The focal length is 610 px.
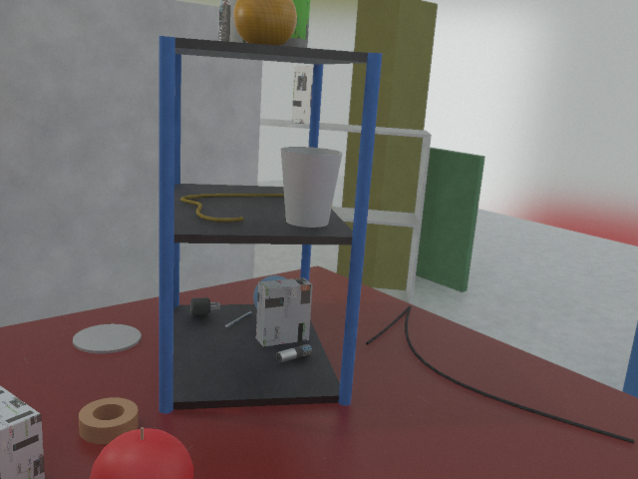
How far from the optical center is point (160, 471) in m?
0.481

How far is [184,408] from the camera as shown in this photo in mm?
692

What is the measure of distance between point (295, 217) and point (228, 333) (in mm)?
257

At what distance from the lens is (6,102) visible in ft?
3.361

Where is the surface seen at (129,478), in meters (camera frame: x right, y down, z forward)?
(-0.148, 0.186, 0.472)

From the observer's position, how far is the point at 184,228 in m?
0.665

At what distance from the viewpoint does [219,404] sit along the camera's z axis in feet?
2.294

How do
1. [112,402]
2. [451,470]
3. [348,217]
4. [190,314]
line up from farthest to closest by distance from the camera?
[348,217], [190,314], [112,402], [451,470]

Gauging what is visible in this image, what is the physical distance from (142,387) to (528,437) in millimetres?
454

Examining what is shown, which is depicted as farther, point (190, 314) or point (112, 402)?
point (190, 314)

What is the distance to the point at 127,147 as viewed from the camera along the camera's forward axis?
118.1 centimetres

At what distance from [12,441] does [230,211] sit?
0.353 metres

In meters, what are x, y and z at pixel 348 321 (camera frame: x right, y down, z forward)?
(0.034, 0.094, 0.697)

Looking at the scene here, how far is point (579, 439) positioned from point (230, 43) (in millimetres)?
574

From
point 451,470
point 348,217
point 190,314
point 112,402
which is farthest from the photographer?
point 348,217

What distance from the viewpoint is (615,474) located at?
62.8cm

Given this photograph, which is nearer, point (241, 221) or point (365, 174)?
point (365, 174)

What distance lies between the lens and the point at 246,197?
85.3 centimetres

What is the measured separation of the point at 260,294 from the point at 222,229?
19.1 centimetres

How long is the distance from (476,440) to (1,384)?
0.553m

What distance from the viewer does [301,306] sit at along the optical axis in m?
0.851

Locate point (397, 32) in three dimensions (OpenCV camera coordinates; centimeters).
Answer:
(35.4, -93.7, 275.0)

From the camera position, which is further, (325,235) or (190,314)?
(190,314)
